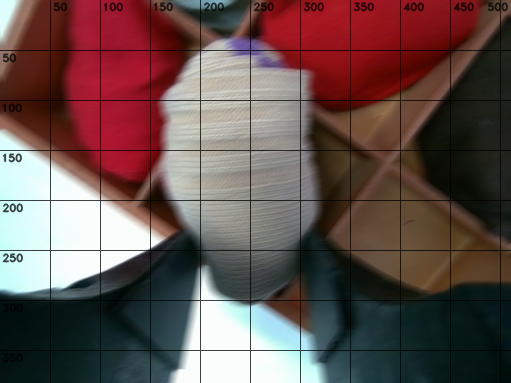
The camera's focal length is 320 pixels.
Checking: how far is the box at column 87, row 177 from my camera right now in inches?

~5.9 inches.

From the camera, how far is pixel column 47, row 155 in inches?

~5.8 inches.

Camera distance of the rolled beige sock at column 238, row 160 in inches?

~4.0 inches.

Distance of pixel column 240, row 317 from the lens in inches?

~8.1 inches.

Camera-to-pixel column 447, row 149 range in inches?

~6.0 inches.

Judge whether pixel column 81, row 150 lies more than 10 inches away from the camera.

No.

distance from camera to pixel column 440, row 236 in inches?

~7.3 inches.

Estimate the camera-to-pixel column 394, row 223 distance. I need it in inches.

~7.3 inches.

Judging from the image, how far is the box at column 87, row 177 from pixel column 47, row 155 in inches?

~0.9 inches.

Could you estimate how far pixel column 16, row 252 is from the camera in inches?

~8.2 inches.

